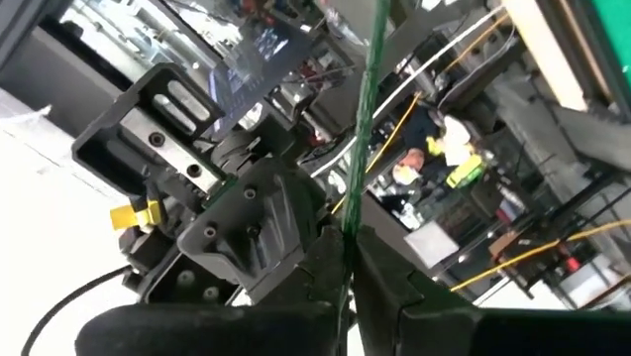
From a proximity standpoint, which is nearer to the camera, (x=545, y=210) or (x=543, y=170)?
(x=545, y=210)

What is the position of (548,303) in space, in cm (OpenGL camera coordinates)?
(264.1, -142.7, -355.8)

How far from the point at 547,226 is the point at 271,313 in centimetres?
246.1

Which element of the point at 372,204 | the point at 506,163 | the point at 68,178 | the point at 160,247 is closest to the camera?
the point at 160,247

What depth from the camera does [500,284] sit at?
11.229 ft

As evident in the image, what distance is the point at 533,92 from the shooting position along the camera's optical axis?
2.393 metres

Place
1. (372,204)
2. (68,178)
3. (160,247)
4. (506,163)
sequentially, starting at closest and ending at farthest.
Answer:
(160,247) < (506,163) < (68,178) < (372,204)

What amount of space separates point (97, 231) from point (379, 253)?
272.2 centimetres

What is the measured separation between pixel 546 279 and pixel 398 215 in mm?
1541

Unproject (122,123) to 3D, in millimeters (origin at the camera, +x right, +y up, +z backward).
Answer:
(-93, 26, -154)

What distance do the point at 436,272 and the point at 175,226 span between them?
12.520 feet

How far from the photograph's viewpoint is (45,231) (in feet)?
6.743

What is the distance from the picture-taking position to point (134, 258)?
7.54 inches

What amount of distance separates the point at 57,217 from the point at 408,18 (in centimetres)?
257.4

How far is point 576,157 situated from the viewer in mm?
2607

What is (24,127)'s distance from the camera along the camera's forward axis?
7.719 feet

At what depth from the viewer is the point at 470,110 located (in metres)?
1.945

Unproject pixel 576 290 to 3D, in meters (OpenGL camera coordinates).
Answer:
(3.141, -1.350, -3.778)

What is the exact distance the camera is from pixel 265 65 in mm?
909

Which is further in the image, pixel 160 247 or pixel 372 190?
pixel 372 190

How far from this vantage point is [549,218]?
202.5 cm

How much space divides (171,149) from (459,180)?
217.3 centimetres

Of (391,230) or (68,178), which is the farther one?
(391,230)
